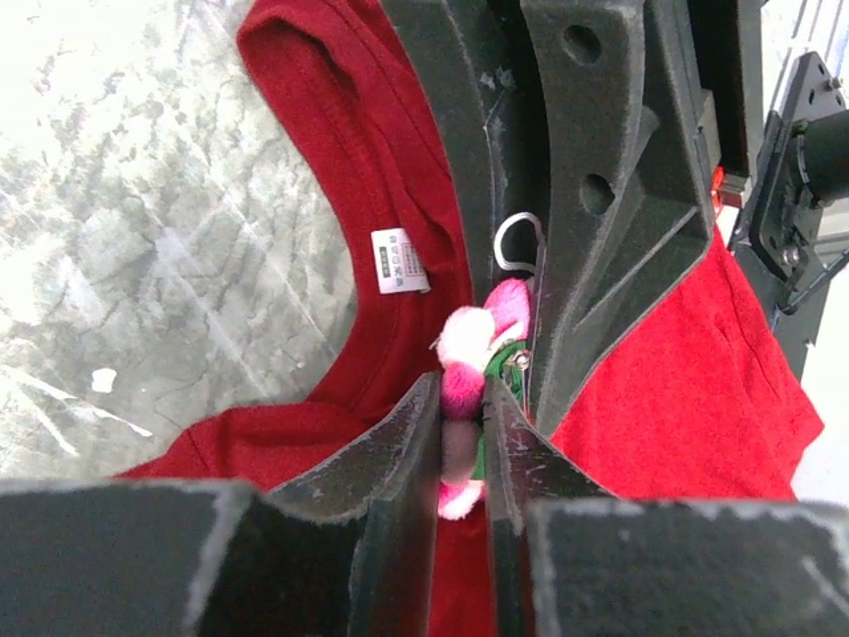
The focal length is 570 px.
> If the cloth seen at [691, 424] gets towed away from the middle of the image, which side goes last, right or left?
left
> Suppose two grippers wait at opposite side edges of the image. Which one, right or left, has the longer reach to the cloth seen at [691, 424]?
left
